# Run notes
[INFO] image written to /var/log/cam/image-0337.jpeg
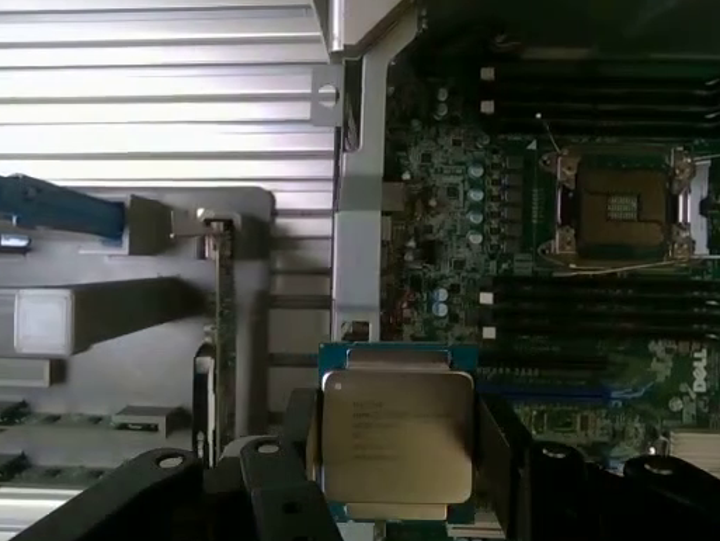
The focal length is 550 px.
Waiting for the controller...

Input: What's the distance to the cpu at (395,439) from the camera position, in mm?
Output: about 138 millimetres
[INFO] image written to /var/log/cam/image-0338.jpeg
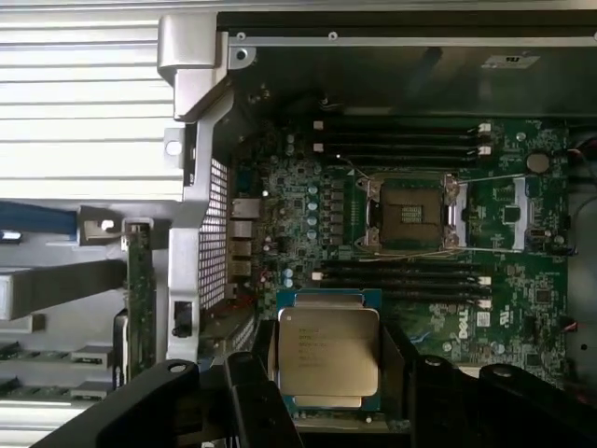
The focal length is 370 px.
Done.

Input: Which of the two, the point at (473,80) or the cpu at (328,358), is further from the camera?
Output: the point at (473,80)
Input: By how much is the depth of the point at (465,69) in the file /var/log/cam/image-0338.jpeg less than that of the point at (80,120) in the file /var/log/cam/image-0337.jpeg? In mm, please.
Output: 150 millimetres
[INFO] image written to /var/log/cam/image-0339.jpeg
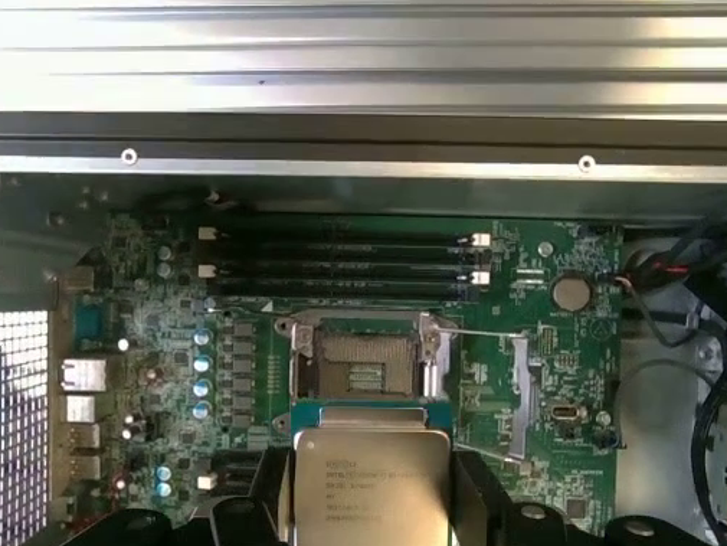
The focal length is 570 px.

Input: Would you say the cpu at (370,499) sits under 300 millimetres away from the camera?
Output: yep
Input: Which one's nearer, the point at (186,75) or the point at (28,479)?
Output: the point at (28,479)
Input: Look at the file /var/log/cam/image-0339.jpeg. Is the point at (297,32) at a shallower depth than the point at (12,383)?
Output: nope
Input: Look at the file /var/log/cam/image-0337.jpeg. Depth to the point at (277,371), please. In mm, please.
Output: about 376 millimetres
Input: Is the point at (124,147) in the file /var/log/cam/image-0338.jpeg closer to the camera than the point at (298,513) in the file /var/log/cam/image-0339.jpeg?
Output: nope
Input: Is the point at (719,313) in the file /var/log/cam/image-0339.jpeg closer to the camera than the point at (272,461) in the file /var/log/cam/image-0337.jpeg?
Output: nope
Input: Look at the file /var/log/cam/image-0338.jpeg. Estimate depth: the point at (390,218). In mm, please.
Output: about 339 millimetres
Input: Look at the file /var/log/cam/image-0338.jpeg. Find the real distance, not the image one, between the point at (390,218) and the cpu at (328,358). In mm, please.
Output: about 223 millimetres
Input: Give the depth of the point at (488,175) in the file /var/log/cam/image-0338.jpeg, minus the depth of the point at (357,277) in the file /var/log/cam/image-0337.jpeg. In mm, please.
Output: 137 millimetres
